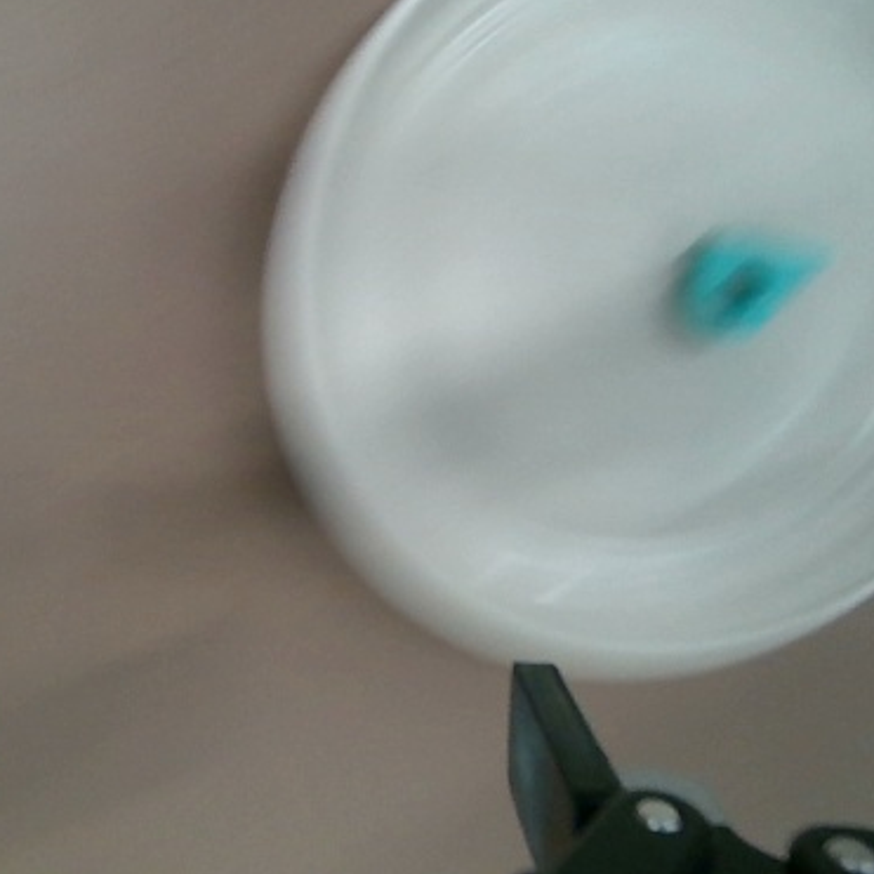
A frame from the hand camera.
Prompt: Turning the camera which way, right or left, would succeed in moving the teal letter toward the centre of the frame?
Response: right

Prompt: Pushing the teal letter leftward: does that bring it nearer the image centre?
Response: yes

